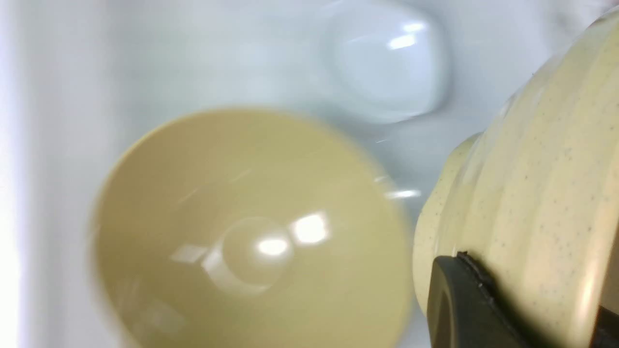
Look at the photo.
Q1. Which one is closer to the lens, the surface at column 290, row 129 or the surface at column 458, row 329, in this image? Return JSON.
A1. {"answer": "surface at column 458, row 329"}

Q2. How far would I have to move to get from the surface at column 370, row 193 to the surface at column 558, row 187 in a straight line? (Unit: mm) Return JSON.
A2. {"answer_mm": 245}

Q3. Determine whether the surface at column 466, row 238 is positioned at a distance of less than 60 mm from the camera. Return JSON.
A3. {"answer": false}

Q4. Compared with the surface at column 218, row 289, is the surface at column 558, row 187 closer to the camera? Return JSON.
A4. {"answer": true}

